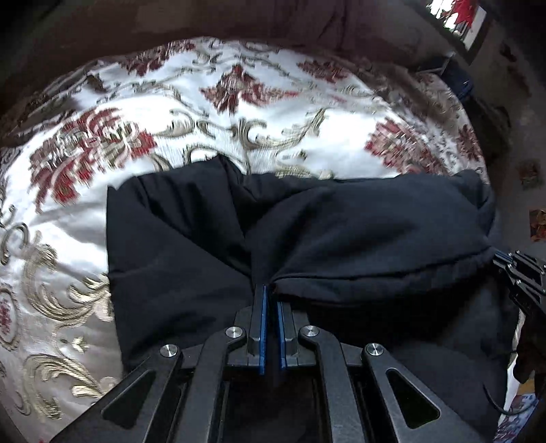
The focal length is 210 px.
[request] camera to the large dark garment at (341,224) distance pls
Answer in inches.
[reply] I'd say 5.2 in.
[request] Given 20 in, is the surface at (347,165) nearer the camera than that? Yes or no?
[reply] yes
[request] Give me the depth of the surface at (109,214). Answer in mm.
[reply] Approximately 123 mm.
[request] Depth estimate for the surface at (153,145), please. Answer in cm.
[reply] Roughly 18.3 cm.
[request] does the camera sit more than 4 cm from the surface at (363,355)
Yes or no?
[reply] yes
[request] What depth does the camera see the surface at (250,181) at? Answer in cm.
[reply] Depth: 16.7 cm.
